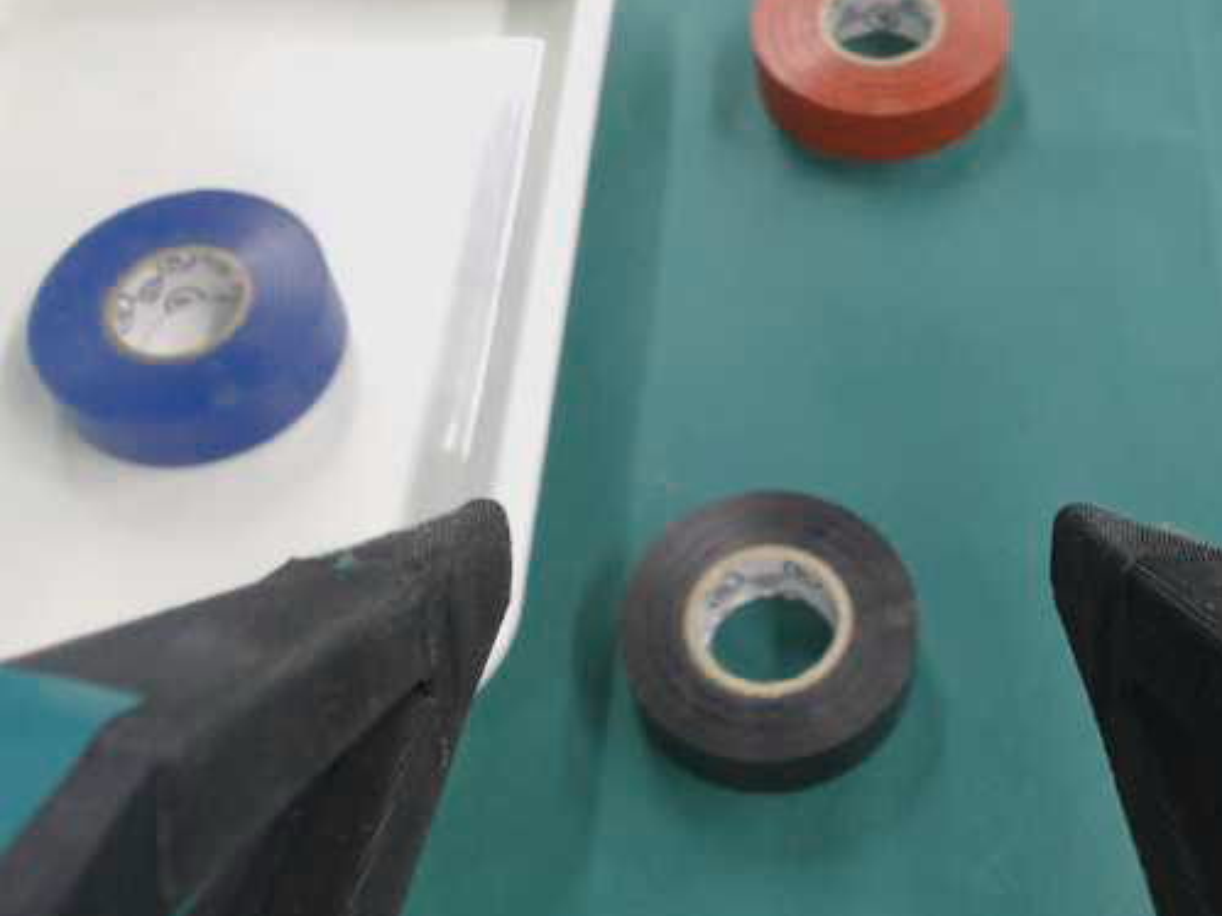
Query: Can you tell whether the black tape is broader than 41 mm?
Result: Yes.
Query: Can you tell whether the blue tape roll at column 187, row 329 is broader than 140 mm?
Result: No.
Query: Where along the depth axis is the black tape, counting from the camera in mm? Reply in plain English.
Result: The camera sees the black tape at a depth of 331 mm.
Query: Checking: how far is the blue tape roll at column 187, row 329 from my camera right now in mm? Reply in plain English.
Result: The blue tape roll at column 187, row 329 is at a depth of 412 mm.
